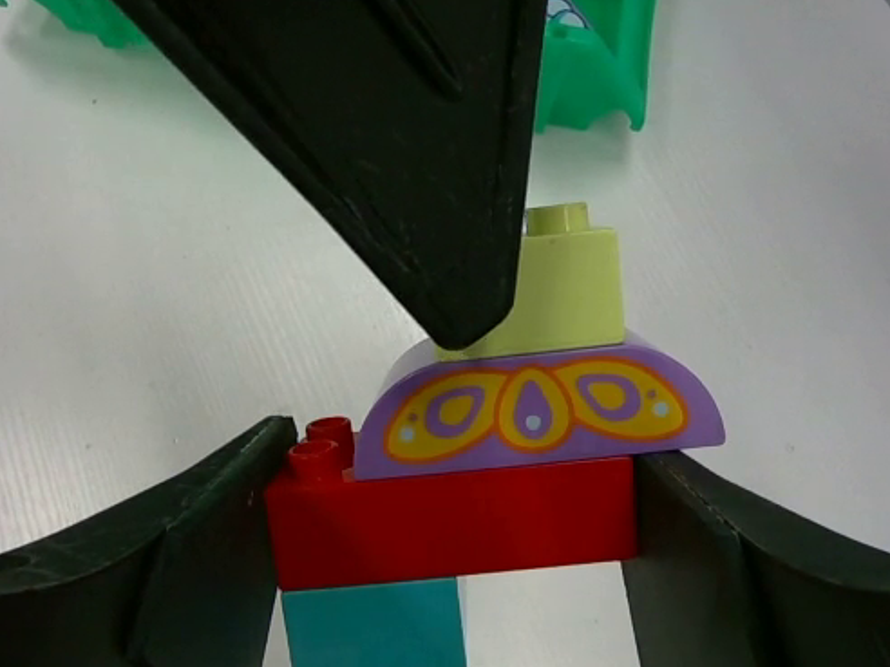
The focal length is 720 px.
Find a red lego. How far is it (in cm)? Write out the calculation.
Location: (406, 528)
Opposite edges: (268, 509), (632, 479)
Apparent span = √((632 - 268)² + (509 - 479)²) = 365 px
Physical span ≈ 6.2 cm
Distance from the camera = focal length × physical span / apparent span = 720 × 6.2 / 365 = 12.2 cm
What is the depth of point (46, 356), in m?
0.337
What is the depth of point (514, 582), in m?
0.320
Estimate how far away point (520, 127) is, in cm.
9.6
